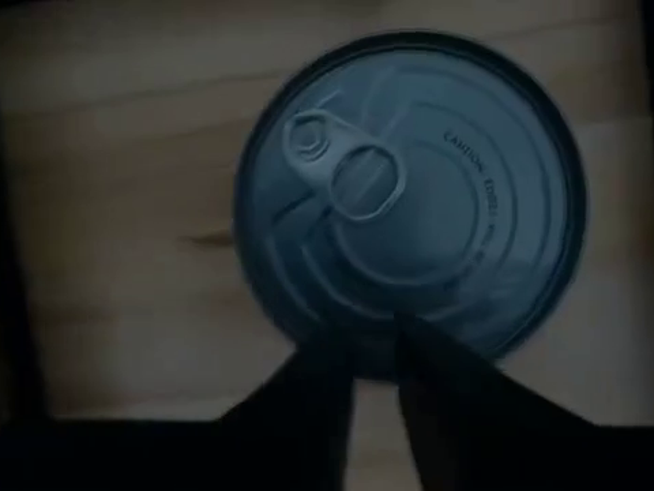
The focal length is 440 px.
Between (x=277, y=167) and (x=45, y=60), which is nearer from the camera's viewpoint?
(x=277, y=167)

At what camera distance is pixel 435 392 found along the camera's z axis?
0.238ft

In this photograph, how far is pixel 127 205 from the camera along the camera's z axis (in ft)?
0.483

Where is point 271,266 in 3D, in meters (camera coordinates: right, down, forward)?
(-0.014, 0.005, 0.113)

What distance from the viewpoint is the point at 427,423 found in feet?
0.254

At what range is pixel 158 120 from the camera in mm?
145

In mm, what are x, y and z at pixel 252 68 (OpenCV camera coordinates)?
(-24, -57, 143)

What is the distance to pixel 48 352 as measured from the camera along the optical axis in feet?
0.499

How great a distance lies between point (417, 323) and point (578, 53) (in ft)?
0.352

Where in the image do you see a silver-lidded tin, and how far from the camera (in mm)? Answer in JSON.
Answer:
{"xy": [410, 192], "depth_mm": 110}

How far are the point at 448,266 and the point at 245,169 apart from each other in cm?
5.6

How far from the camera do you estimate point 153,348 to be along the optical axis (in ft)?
0.491

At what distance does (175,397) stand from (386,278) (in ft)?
0.291

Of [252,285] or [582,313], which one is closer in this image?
[252,285]

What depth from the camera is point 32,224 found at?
0.491 ft

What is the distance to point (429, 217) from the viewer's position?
10.9 cm

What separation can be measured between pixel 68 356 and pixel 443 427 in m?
0.135

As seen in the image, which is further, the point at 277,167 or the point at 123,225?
the point at 123,225
